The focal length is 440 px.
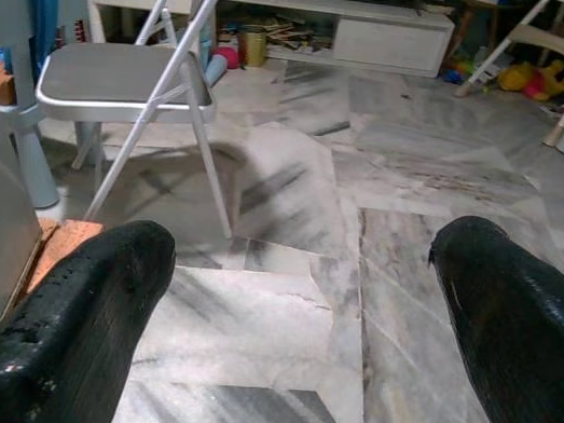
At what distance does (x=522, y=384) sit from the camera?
0.233 feet

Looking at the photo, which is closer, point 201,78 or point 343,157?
point 201,78

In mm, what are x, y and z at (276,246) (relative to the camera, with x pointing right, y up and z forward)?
(-16, -97, 1193)

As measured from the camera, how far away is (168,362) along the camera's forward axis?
2.933 ft

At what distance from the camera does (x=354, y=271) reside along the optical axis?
1.161 m

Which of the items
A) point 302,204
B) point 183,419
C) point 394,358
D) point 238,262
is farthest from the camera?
point 302,204

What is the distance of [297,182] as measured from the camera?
1.433 m

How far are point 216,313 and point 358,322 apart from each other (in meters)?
0.339

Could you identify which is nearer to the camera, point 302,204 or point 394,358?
point 394,358

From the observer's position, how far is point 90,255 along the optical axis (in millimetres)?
73

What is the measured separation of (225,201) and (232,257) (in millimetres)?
232

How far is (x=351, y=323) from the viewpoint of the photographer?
3.387 feet

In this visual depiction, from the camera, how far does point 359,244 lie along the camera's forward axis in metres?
1.245

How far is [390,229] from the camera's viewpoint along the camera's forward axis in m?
1.314

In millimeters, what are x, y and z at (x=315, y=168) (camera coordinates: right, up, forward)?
(115, 146, 1513)

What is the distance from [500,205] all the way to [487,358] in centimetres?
157.7

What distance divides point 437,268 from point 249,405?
2.760ft

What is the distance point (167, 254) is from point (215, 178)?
97.4cm

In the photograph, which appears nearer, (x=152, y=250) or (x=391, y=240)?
(x=152, y=250)

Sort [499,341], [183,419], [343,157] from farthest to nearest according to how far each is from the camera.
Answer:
[343,157] → [183,419] → [499,341]

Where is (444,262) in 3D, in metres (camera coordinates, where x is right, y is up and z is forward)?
(0.037, -0.012, 0.099)

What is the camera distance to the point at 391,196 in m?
1.444

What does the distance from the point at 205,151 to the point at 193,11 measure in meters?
0.299
